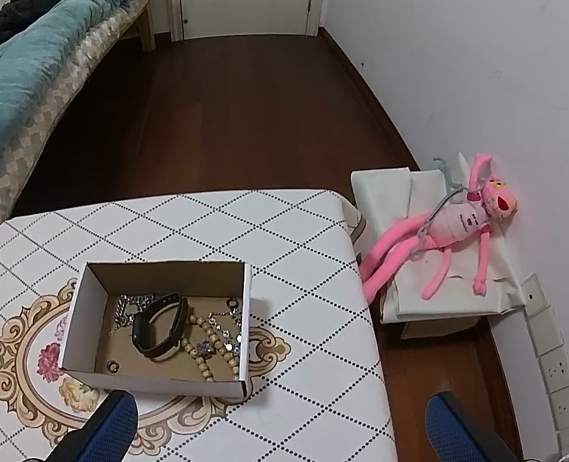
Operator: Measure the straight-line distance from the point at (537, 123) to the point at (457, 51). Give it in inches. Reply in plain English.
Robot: Looks like 14.3 inches.
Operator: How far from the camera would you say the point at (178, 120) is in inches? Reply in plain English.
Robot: That's 53.1 inches.
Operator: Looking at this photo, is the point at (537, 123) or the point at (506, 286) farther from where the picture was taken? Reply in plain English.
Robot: The farther one is the point at (506, 286).
